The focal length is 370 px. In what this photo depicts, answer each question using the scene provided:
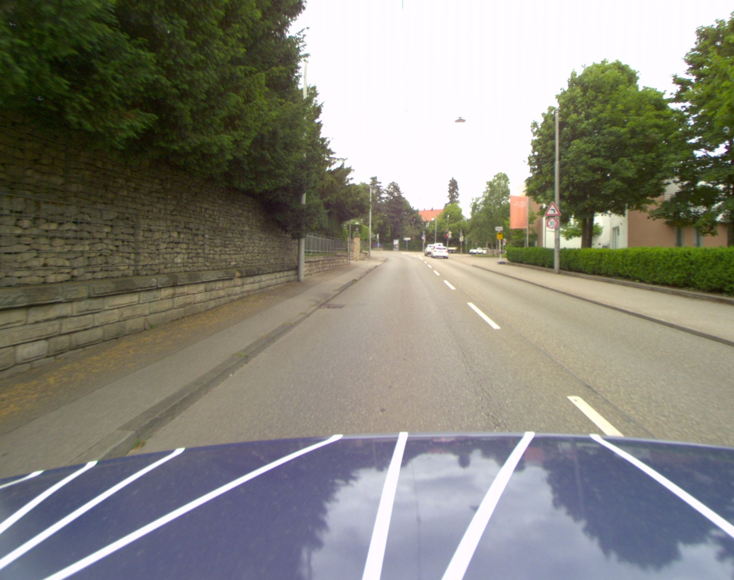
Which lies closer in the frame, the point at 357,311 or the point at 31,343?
the point at 31,343

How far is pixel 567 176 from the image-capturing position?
19.2 meters

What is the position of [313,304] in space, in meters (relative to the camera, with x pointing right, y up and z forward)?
(-1.35, -0.33, 10.31)

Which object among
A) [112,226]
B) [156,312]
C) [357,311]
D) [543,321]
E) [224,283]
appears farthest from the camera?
[357,311]

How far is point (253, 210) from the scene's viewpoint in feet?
36.6

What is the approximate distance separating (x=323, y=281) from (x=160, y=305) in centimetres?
900

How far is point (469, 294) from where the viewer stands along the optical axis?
39.2 ft

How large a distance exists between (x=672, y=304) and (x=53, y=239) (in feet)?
44.0

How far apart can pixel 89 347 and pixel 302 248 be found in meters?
8.93

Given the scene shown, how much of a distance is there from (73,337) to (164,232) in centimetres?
244

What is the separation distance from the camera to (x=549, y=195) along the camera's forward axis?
19.0 meters

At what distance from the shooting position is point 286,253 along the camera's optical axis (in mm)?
13555

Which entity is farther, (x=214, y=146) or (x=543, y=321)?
(x=543, y=321)

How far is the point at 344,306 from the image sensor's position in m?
10.4

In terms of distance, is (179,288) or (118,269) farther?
(179,288)

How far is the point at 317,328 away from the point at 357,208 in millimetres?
15557

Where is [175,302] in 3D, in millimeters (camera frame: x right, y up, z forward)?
(-3370, -174, 7176)

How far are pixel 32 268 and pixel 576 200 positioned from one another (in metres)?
22.2

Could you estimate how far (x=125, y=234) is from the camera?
20.0 ft

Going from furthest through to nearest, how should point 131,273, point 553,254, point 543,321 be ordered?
point 553,254
point 543,321
point 131,273

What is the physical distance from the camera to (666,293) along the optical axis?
11.1 metres

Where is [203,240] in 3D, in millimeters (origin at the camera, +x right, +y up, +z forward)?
(-3380, 1074, 8179)

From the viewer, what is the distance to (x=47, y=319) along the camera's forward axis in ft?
15.8
